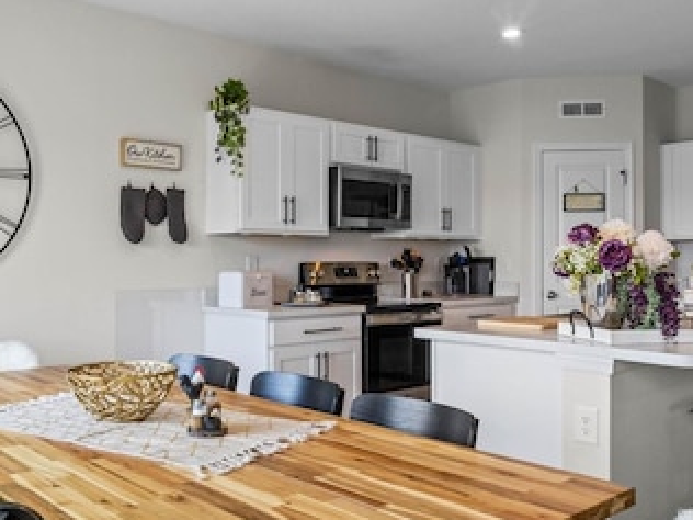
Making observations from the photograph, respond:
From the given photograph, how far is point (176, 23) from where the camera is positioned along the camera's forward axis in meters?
4.34

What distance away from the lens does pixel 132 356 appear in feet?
13.7

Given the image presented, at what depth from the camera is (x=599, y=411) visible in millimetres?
2612

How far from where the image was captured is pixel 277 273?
5006 millimetres

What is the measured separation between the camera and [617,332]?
2728 millimetres

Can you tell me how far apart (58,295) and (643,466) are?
2.87 m

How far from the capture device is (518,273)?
19.8 feet

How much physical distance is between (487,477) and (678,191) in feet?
17.1

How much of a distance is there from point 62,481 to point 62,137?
2.82 m

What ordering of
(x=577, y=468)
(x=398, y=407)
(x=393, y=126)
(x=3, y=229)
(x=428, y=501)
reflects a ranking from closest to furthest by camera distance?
(x=428, y=501), (x=398, y=407), (x=577, y=468), (x=3, y=229), (x=393, y=126)

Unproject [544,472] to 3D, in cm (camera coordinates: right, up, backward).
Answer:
(41, -45, -161)

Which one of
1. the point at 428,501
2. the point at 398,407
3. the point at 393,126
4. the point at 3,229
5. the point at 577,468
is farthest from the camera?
the point at 393,126

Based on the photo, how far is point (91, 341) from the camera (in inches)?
156

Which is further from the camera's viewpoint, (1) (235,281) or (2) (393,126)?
(2) (393,126)

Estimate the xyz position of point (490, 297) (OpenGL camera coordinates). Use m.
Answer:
(1.09, -0.29, -5.82)

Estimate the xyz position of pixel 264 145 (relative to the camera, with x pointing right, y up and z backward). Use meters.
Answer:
(-0.53, 0.72, -4.62)

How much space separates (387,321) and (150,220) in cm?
167

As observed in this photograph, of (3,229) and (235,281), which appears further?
(235,281)

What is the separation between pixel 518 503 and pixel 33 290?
3.06 meters

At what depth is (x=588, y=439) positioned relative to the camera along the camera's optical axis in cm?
264

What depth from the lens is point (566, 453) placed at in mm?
2702

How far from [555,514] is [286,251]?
3846 mm

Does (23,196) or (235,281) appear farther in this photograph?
(235,281)
